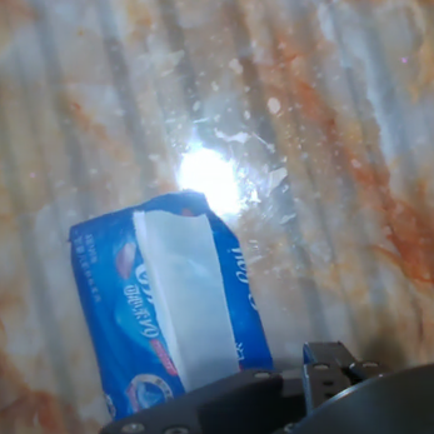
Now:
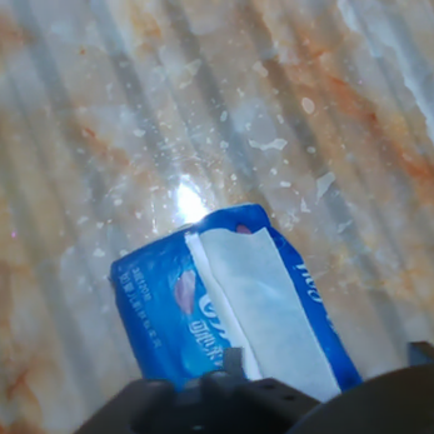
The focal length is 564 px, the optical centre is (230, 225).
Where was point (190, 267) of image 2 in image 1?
[132, 239]
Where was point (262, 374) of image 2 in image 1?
[178, 337]
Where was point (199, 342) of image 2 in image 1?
[130, 302]
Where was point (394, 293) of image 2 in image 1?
[322, 283]
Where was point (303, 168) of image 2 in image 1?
[260, 162]
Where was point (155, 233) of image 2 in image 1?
[120, 203]
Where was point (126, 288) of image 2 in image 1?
[78, 250]
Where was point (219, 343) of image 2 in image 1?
[145, 306]
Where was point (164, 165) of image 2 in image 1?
[137, 144]
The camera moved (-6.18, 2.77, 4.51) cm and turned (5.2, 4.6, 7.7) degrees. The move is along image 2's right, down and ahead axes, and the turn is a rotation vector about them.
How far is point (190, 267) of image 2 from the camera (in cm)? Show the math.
Match in image 1: (132, 239)
Lens distortion: small
Without the rotation = (132, 239) rotated by (-5.2, -4.6, -7.7) degrees = (90, 308)
Disparity in x = 90 - 190 = -100 px
Pixels from centre = 90 - 230 = -140 px
Depth = (focal length · move right - pixels from centre · move ahead) / disparity = (564 · (-6.18) - (-140) · 4.51) / (-100) = (-3485.52 - (-631.4)) / (-100) = -2854.12 / (-100) = 28.5 cm
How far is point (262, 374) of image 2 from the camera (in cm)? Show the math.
Match in image 1: (178, 337)
Lens distortion: small
Without the rotation = (178, 337) rotated by (-5.2, -4.6, -7.7) degrees = (150, 402)
Disparity in x = 150 - 262 = -112 px
Pixels from centre = 150 - 230 = -80 px
Depth = (focal length · move right - pixels from centre · move ahead) / disparity = (564 · (-6.18) - (-80) · 4.51) / (-112) = (-3485.52 - (-360.8)) / (-112) = -3124.72 / (-112) = 27.9 cm
